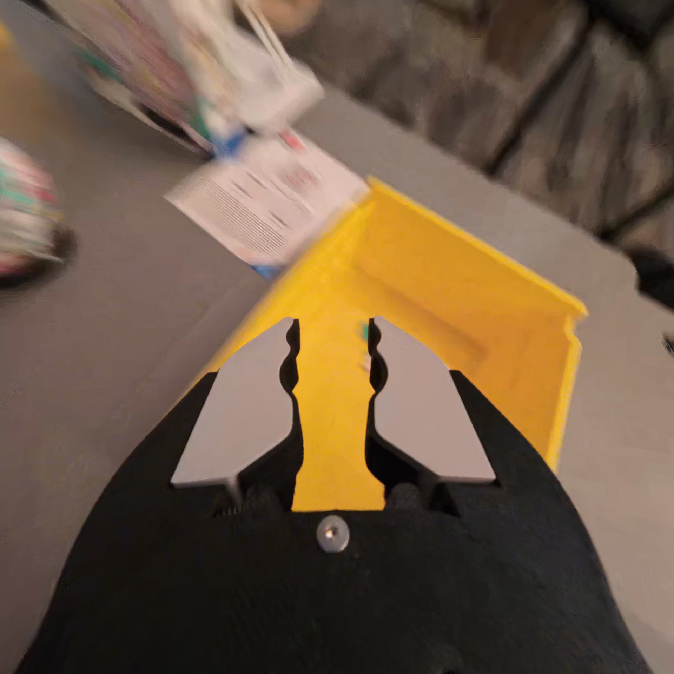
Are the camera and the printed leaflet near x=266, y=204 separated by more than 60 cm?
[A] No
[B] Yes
[A] No
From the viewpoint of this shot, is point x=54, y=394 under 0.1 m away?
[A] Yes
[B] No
[B] No
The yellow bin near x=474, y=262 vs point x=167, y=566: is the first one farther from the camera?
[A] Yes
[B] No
[A] Yes
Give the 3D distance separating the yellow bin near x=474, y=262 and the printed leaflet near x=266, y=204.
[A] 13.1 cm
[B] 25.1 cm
[B] 25.1 cm
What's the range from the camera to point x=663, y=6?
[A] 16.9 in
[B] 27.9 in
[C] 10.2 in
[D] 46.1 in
[A] 16.9 in
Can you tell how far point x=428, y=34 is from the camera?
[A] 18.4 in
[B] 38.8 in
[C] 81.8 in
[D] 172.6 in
[C] 81.8 in
